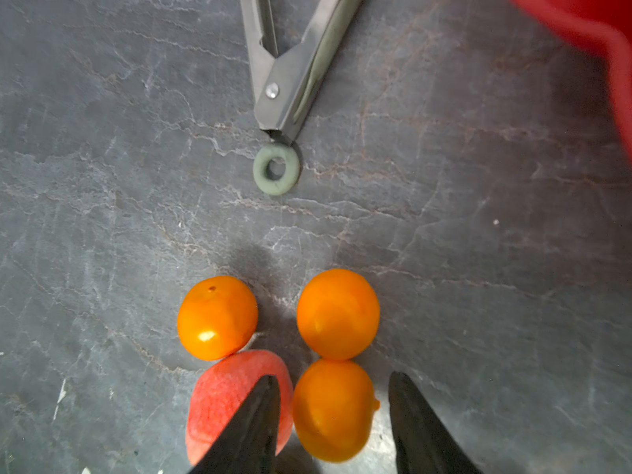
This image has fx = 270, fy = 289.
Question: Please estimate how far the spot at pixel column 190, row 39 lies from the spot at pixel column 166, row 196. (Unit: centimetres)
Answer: 8.3

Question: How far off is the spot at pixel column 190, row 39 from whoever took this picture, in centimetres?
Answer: 15.2

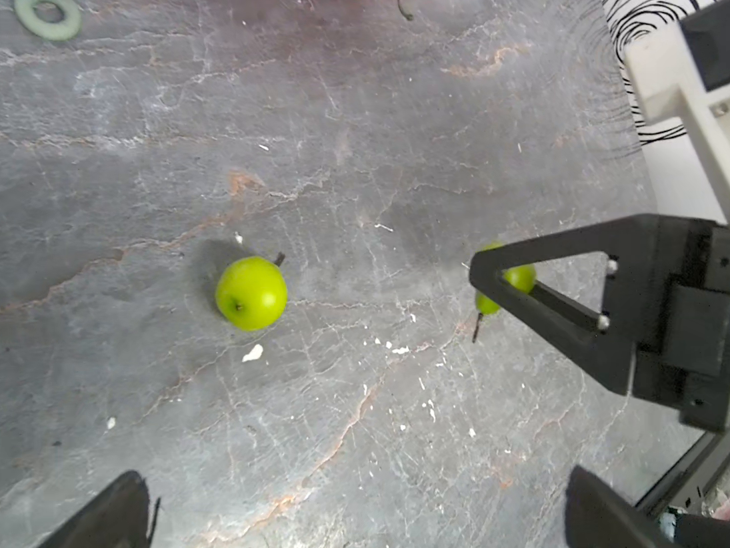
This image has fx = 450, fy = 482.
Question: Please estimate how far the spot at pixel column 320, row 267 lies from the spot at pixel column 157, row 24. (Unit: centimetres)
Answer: 14.6

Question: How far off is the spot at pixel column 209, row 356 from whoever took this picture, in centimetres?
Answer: 21.0

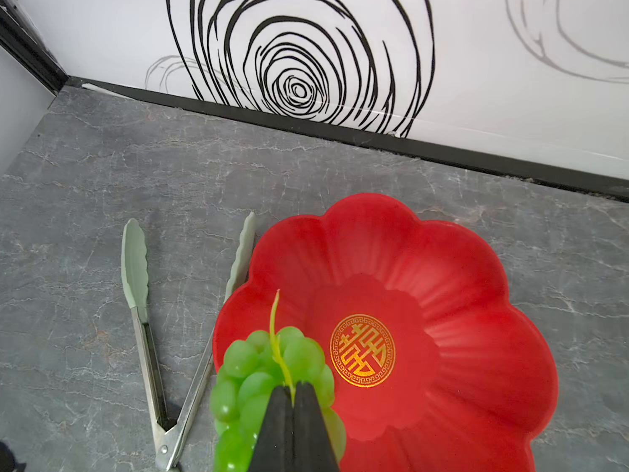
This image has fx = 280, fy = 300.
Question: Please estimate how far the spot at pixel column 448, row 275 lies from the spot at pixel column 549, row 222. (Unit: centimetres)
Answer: 13.4

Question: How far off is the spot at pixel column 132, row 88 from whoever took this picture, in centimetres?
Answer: 43.4

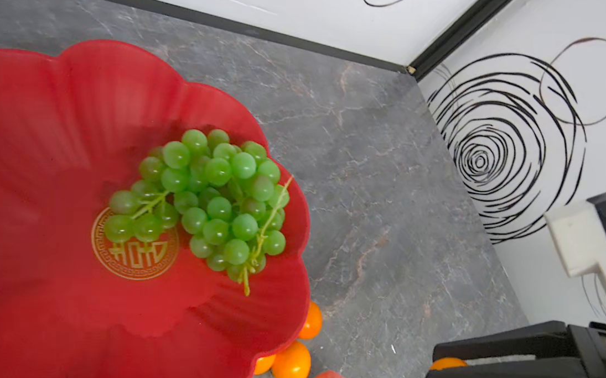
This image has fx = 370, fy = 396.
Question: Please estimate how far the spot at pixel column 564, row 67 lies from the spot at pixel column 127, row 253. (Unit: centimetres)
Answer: 67.2

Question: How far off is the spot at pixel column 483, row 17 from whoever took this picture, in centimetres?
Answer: 66.3

